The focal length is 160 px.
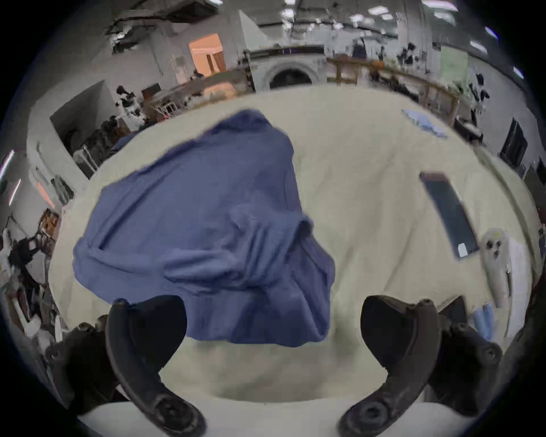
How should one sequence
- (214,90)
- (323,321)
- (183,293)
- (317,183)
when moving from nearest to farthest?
(323,321), (183,293), (317,183), (214,90)

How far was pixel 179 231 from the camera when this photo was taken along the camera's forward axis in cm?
21.8

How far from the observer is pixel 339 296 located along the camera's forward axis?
14.0 centimetres

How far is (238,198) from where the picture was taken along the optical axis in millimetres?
228

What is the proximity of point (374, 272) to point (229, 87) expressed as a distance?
7.351 feet

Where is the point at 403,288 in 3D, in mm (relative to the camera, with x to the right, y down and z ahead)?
(140, 75, 126)

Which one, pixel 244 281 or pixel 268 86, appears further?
pixel 268 86

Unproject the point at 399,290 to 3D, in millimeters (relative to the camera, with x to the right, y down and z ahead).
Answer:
(134, 77, 126)

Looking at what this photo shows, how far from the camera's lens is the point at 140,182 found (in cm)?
32.6

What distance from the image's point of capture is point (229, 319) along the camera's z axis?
15.8cm

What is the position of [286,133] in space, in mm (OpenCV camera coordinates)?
(30, -188, 327)

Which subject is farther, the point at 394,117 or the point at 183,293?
the point at 394,117

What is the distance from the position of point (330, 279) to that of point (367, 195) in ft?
0.427

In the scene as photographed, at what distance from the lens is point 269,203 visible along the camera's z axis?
8.27 inches

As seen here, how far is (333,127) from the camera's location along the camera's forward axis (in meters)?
0.319

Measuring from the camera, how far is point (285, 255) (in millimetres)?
150

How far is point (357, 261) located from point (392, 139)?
11.97 inches

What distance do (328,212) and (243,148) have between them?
0.214m

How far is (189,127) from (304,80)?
3.541ft

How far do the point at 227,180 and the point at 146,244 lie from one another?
178mm

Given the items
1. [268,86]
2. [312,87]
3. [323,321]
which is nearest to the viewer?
[323,321]

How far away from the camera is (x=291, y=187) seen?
0.228m

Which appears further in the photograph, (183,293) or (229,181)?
(229,181)
